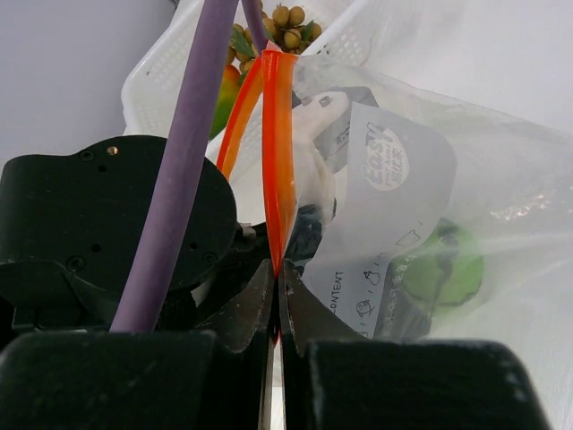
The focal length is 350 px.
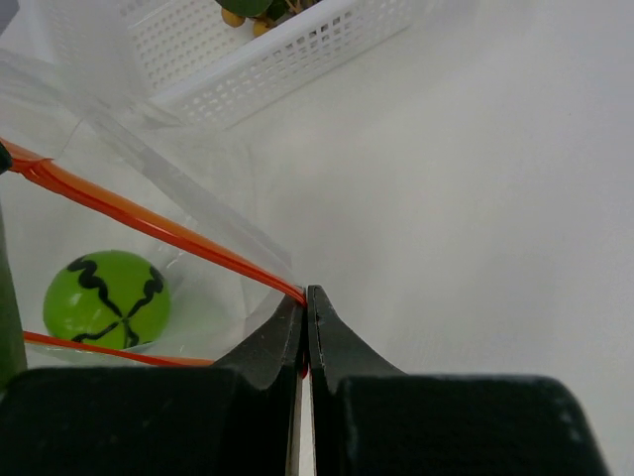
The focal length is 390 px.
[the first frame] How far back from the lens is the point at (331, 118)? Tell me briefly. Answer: Maybe 16.8 cm.
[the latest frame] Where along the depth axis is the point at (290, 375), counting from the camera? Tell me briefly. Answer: 7.3 cm.
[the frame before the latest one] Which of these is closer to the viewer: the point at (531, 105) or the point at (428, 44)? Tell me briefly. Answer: It looks like the point at (531, 105) is nearer.
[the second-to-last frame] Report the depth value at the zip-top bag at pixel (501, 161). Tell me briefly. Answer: I'd estimate 32.9 cm.
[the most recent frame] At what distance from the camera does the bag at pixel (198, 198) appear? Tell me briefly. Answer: The camera is 36.0 cm from the bag at pixel (198, 198).
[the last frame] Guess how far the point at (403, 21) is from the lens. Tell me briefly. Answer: That's 35.7 cm.
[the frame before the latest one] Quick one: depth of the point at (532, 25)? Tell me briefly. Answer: The point at (532, 25) sits about 35.6 cm away.
